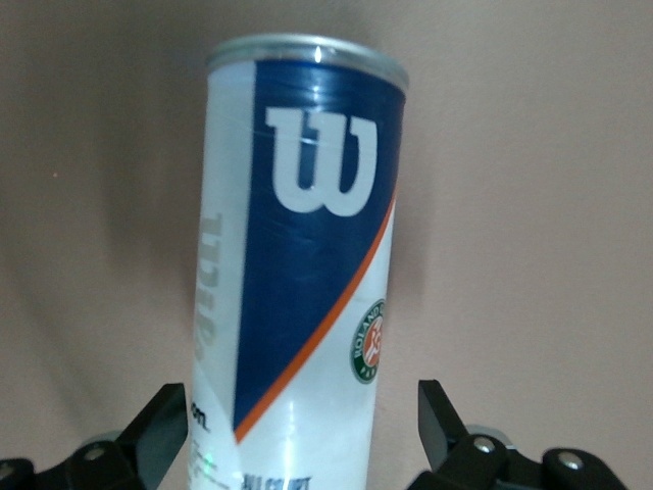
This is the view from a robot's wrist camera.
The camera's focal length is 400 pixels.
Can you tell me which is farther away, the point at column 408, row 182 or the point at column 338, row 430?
The point at column 408, row 182.

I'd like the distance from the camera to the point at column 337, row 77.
About 109 mm.

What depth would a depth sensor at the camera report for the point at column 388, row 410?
About 199 mm.

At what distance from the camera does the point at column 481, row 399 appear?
About 202 mm.

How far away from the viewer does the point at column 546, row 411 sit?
About 206 mm.

